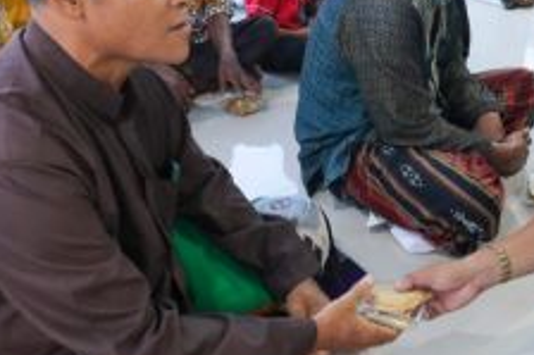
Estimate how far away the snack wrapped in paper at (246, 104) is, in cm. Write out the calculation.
Edge pixels: (223, 105), (264, 102)
Physical span ≈ 20.3 cm
Apparent span = sqrt((264 - 223)^2 + (105 - 102)^2) = 41 px
Focal length ≈ 670 px
Distance = focal length * physical span / apparent span = 670 * 20.3 / 41 = 331.7 cm
